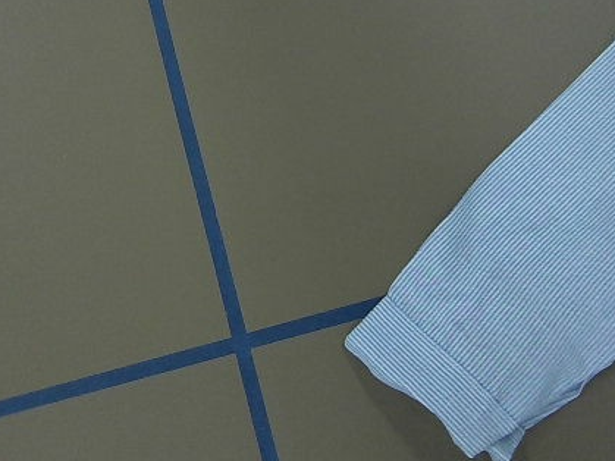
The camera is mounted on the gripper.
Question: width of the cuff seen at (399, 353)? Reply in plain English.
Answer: Measured across, the cuff seen at (399, 353) comes to 0.032 meters.

